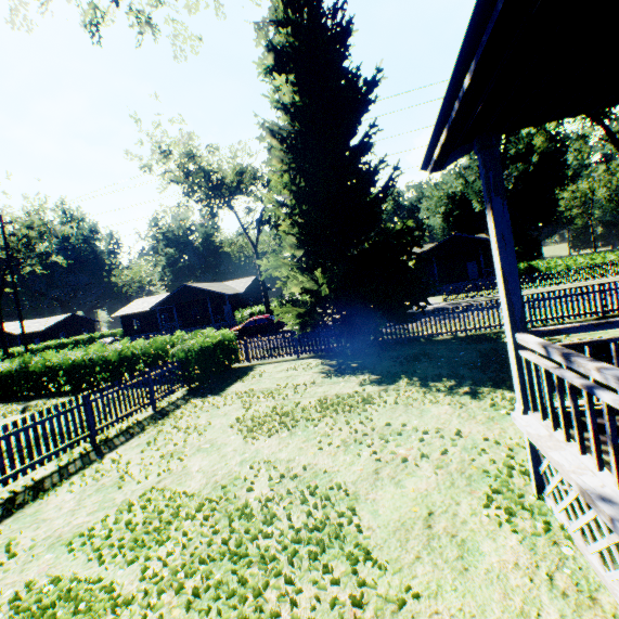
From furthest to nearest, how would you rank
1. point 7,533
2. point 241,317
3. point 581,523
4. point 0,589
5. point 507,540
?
point 241,317 > point 7,533 > point 0,589 > point 507,540 > point 581,523

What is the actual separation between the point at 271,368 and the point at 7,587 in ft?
36.5

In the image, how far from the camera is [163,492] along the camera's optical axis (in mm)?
6003

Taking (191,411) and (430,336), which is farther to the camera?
(430,336)

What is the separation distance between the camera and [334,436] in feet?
23.5

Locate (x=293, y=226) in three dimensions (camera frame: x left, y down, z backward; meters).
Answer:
(0.70, -3.45, -14.18)

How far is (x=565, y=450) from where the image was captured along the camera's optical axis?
3.45 m

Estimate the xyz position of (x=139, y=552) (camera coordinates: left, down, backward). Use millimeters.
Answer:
(2229, 3162, -4524)

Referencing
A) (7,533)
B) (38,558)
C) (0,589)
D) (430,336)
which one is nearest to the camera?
(0,589)

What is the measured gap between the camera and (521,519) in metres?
4.11

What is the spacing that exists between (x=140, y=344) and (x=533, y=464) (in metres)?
17.0

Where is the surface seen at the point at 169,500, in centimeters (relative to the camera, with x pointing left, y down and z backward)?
(232, 314, -572)

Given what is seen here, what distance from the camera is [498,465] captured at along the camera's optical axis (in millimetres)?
5246

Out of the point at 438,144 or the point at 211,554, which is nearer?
the point at 438,144

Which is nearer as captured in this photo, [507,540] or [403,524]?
[507,540]

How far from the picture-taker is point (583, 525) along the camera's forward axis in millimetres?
3476

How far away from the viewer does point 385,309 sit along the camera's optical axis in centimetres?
1403

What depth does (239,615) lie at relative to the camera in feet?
11.0

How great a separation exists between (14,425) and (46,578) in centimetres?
423

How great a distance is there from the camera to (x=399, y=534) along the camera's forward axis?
4171 millimetres

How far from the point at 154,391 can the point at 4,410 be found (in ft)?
33.4

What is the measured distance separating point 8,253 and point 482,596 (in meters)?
31.0

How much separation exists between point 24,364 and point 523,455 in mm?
24290
